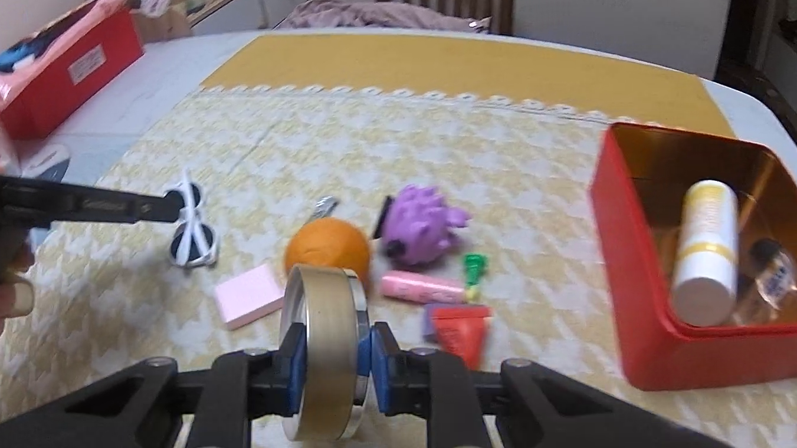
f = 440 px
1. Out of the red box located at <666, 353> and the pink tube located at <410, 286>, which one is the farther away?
The pink tube is further away.
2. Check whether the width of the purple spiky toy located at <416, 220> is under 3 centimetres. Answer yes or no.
No.
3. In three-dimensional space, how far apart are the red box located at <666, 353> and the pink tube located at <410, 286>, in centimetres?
About 15.8 centimetres.
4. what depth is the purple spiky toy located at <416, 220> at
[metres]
I'd say 0.267 metres.
